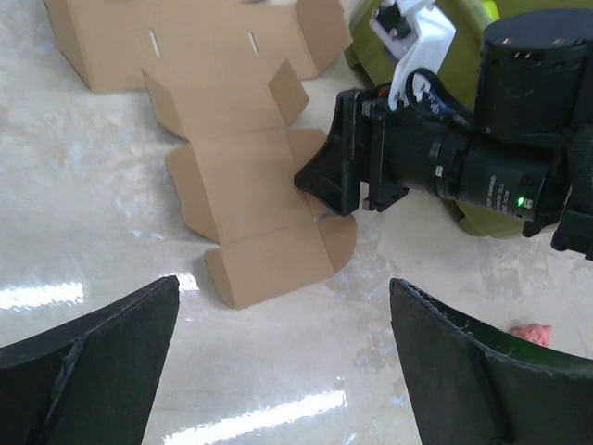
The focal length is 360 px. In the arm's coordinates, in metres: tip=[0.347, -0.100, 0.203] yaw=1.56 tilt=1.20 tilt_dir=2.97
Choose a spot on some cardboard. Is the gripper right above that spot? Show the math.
Cardboard: pixel (109, 39)
Spot straight below the gripper: (209, 317)
Gap right in the picture ≈ -0.113 m
Gap up in the picture ≈ 0.246 m
Picture right, in the arm's axes = (cos(yaw), sin(yaw)) = (cos(1.56), sin(1.56)) = (0.011, 1.000)
Picture up, in the arm's axes = (-sin(yaw), cos(yaw)) = (-1.000, 0.011)
Move = gap right * picture right + gap up * picture up = -0.113 * (0.011, 1.000) + 0.246 * (-1.000, 0.011) = (-0.247, -0.110) m
Goal = tip + move = (0.347, -0.100) + (-0.247, -0.110) = (0.100, -0.210) m
Length of the move = sqrt((-0.247)^2 + (-0.110)^2) = 0.270 m
Lined up (within 0.02 m)? 0.270 >= 0.02, so no
